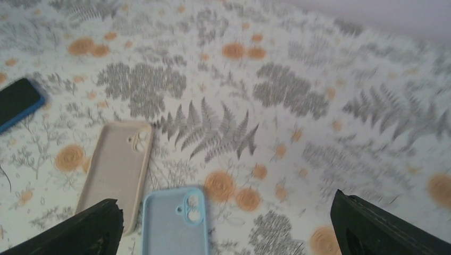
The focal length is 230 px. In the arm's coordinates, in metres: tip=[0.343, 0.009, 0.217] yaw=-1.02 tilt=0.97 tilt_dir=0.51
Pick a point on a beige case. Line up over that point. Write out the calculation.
Beige case: at (119, 161)
Where the gripper would land: (225, 242)
Gap right in the image ≈ -0.147 m
Gap up in the image ≈ 0.099 m
Image right, in the arm's axes = (cos(yaw), sin(yaw)) = (cos(-1.02), sin(-1.02)) = (0.523, -0.852)
Image up, in the arm's axes = (-sin(yaw), cos(yaw)) = (0.852, 0.523)
Move = gap right × image right + gap up × image up = -0.147 × (0.523, -0.852) + 0.099 × (0.852, 0.523) = (0.007, 0.177) m
Target = tip + move = (0.343, 0.009) + (0.007, 0.177) = (0.350, 0.186) m
Length of the move = √(0.007² + 0.177²) = 0.177 m
Lined up before moving (within 0.02 m)? 0.177 ≥ 0.02, so no
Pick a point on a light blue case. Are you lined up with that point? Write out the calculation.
Light blue case: at (174, 235)
Where the gripper would land: (225, 242)
Gap right in the image ≈ -0.061 m
Gap up in the image ≈ 0.008 m
Image right, in the arm's axes = (cos(yaw), sin(yaw)) = (cos(-1.02), sin(-1.02)) = (0.523, -0.852)
Image up, in the arm's axes = (-sin(yaw), cos(yaw)) = (0.852, 0.523)
Move = gap right × image right + gap up × image up = -0.061 × (0.523, -0.852) + 0.008 × (0.852, 0.523) = (-0.025, 0.056) m
Target = tip + move = (0.343, 0.009) + (-0.025, 0.056) = (0.318, 0.065) m
Length of the move = √((-0.025)² + 0.056²) = 0.061 m
Lined up (within 0.02 m)? 0.061 ≥ 0.02, so no
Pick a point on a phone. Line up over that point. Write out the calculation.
Phone: at (22, 99)
Where the gripper would land: (225, 242)
Gap right in the image ≈ -0.320 m
Gap up in the image ≈ 0.198 m
Image right, in the arm's axes = (cos(yaw), sin(yaw)) = (cos(-1.02), sin(-1.02)) = (0.523, -0.852)
Image up, in the arm's axes = (-sin(yaw), cos(yaw)) = (0.852, 0.523)
Move = gap right × image right + gap up × image up = -0.320 × (0.523, -0.852) + 0.198 × (0.852, 0.523) = (0.001, 0.376) m
Target = tip + move = (0.343, 0.009) + (0.001, 0.376) = (0.344, 0.385) m
Length of the move = √(0.001² + 0.376²) = 0.376 m
Lined up before moving (within 0.02 m)? 0.376 ≥ 0.02, so no
